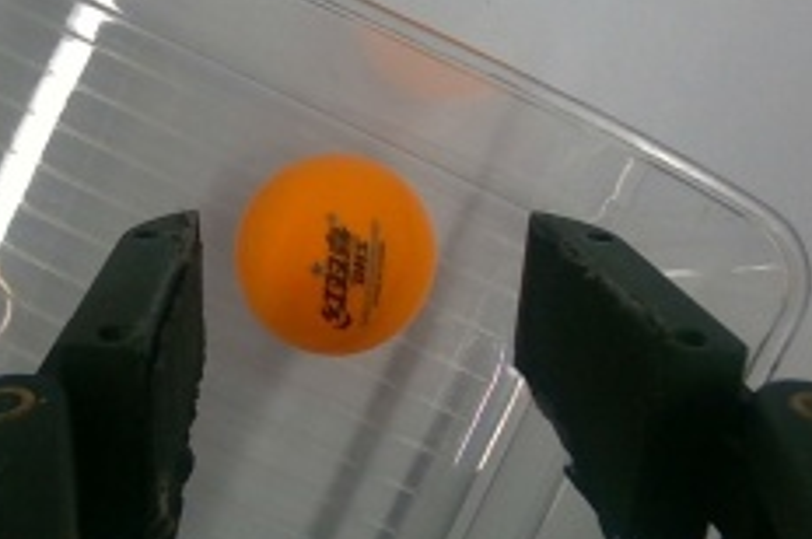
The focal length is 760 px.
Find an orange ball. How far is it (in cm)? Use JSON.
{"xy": [337, 246], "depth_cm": 13.4}
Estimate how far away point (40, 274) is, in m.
0.18
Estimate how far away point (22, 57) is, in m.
0.18
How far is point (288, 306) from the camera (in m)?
0.14
